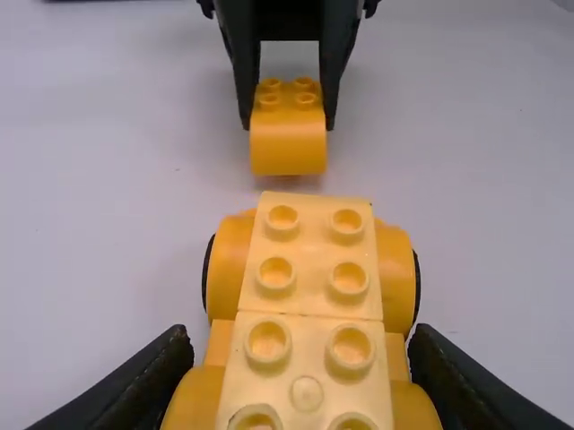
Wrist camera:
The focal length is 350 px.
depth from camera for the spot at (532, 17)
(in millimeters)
Around 306 mm
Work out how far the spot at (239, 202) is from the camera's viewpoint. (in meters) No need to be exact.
Around 0.15 m
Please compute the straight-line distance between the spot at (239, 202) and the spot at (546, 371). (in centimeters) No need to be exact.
Around 12 cm
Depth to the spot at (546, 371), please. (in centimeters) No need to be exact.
Around 10 cm
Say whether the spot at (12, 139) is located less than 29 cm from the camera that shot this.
Yes
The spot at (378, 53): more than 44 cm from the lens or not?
No
